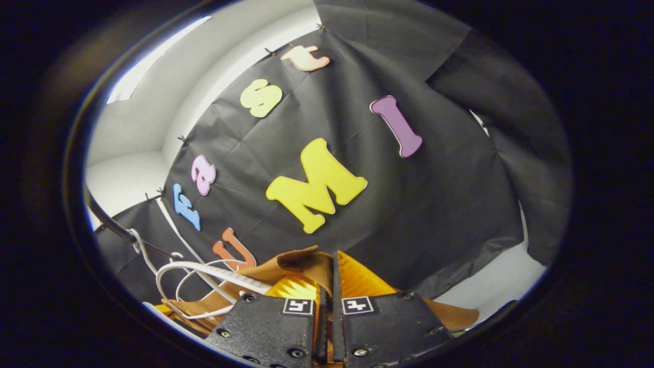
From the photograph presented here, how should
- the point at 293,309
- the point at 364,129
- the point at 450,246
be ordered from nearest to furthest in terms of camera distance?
the point at 293,309
the point at 364,129
the point at 450,246

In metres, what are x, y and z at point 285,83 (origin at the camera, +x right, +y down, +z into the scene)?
(-0.229, -0.627, 0.666)

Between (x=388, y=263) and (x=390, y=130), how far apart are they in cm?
71.8

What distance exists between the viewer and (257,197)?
69.6 cm

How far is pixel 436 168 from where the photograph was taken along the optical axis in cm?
59.6

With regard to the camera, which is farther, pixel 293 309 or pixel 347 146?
pixel 347 146

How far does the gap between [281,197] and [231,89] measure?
0.876 meters

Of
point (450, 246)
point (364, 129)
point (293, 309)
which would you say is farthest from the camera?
point (450, 246)

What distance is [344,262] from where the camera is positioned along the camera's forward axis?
115mm

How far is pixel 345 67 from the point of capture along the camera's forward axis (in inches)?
22.83

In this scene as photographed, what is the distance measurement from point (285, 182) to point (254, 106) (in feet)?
1.677

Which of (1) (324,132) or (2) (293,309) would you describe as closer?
(2) (293,309)

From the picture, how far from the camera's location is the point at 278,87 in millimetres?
671

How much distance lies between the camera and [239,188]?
27.81 inches

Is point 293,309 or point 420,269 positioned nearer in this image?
point 293,309

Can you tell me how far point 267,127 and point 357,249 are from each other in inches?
30.42

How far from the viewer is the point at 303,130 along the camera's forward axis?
0.656 metres

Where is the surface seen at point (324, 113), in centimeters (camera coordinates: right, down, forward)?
(-2.2, -35.9, 62.6)

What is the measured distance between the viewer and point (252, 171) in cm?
69.6

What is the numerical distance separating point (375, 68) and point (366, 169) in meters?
0.566

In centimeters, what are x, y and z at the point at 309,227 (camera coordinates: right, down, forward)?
(-8.7, 19.3, 68.1)

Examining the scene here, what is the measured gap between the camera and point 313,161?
0.643m

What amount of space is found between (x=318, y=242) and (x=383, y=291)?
2.166ft
